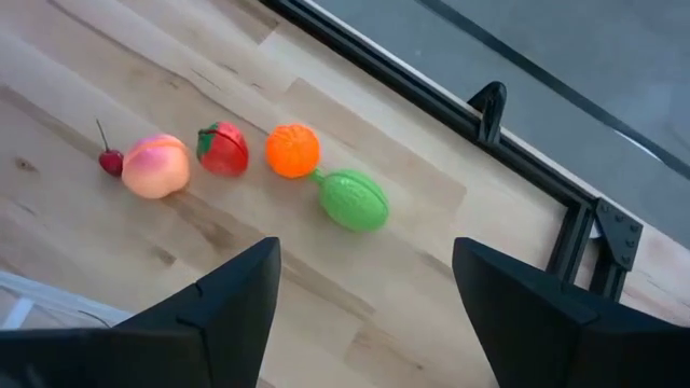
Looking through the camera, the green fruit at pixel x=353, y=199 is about thirty-one centimetres away.
